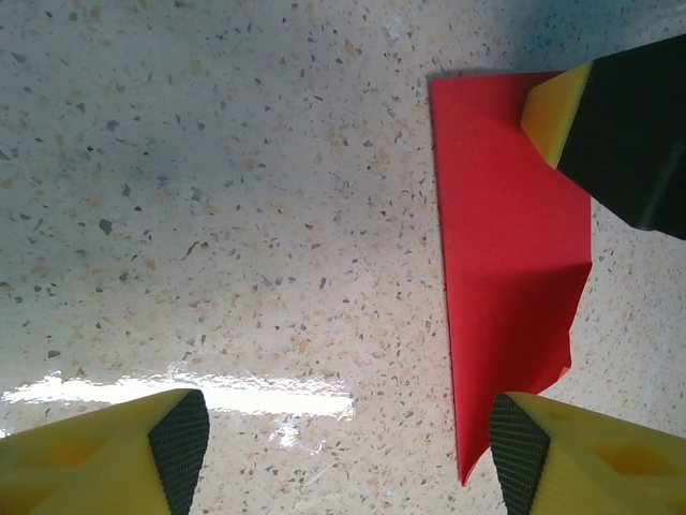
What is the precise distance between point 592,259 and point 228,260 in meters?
0.195

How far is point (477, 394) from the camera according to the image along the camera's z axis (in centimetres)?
20.2

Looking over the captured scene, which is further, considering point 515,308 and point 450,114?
point 515,308

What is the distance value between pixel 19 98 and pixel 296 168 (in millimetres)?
78

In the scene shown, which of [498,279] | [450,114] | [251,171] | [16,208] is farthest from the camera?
[498,279]

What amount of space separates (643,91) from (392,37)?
8.3cm

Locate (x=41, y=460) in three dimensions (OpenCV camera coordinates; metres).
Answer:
(-0.047, 0.032, 0.065)

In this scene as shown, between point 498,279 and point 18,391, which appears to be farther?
point 498,279

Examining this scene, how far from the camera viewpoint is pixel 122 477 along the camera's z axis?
6.2 cm

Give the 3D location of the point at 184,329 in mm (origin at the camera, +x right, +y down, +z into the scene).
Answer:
(-52, 24, 136)

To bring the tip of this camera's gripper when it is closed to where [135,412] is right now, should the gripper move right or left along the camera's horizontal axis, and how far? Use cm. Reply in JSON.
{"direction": "left", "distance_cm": 4.0}

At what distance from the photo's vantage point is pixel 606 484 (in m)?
0.057

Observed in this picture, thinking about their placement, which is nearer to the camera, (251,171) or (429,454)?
(251,171)

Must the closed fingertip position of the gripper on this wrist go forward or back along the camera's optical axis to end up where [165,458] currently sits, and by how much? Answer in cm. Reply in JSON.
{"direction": "back", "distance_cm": 1.8}

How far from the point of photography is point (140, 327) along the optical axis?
13.0cm

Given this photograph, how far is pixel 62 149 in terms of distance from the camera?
11.3 cm

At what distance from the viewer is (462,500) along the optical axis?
0.696ft

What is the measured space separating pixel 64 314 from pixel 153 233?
34 mm

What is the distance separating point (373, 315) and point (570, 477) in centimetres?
10.9

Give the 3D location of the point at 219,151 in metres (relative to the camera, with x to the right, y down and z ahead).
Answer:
(-0.039, -0.033, 0.131)

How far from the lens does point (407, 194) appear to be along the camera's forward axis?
0.166 meters

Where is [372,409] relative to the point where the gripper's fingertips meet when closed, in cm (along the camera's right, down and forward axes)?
(1.1, 3.0, 8.3)

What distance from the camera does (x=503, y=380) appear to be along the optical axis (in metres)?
0.208

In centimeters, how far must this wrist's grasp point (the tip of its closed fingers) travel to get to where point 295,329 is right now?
6.4

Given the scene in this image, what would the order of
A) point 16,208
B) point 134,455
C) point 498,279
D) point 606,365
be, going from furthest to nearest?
point 606,365 > point 498,279 > point 16,208 > point 134,455

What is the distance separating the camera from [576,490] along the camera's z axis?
61mm

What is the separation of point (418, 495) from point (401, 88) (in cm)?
18.2
